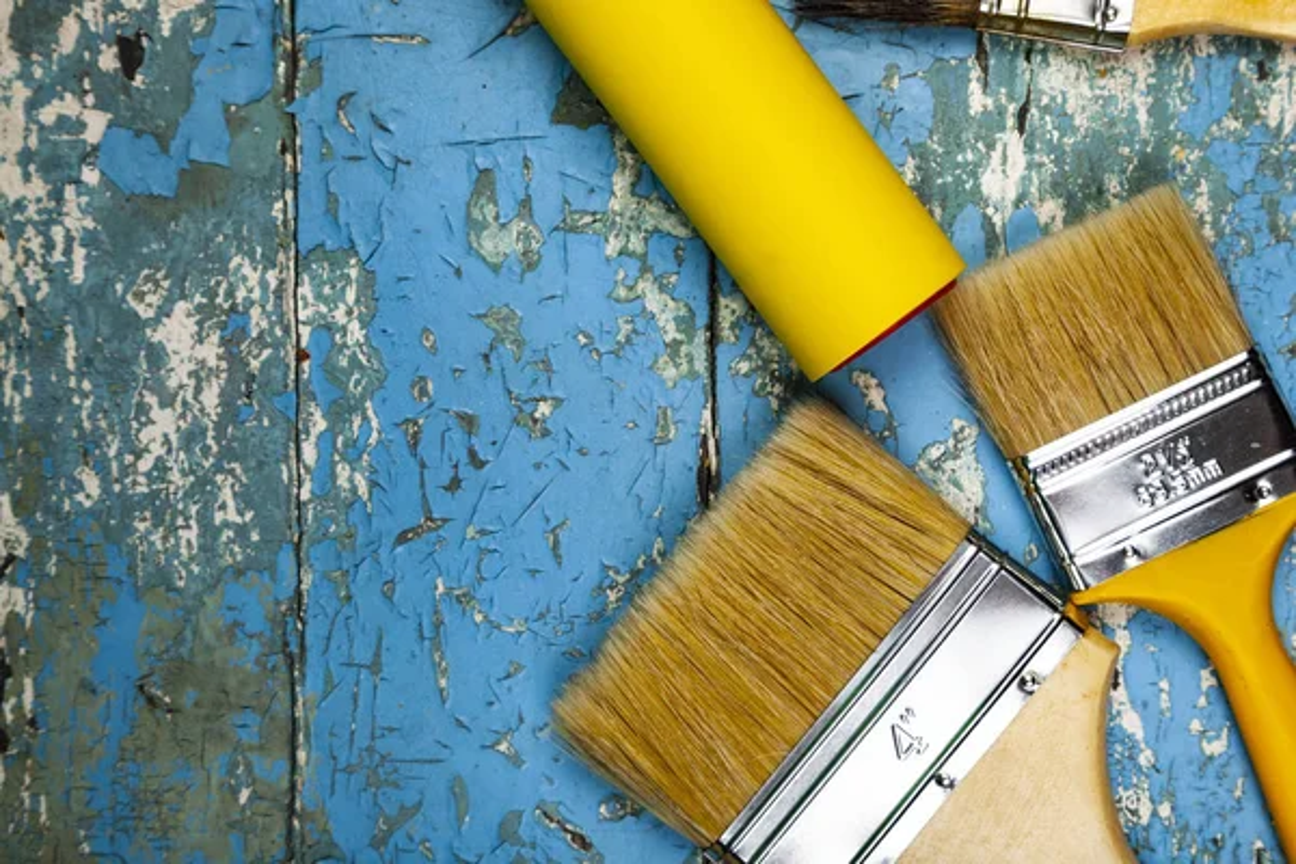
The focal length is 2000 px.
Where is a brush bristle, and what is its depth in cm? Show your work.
Position in the image: (759, 621)
Edge pixels: (625, 789), (888, 456)
Apparent span = √((888 - 625)² + (789 - 456)²) = 424 px
Physical span ≈ 10.2 cm
Distance from the camera = focal length × physical span / apparent span = 2000 × 10.2 / 424 = 48.1 cm
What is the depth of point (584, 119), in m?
0.506
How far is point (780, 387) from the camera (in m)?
0.512
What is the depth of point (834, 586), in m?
0.480
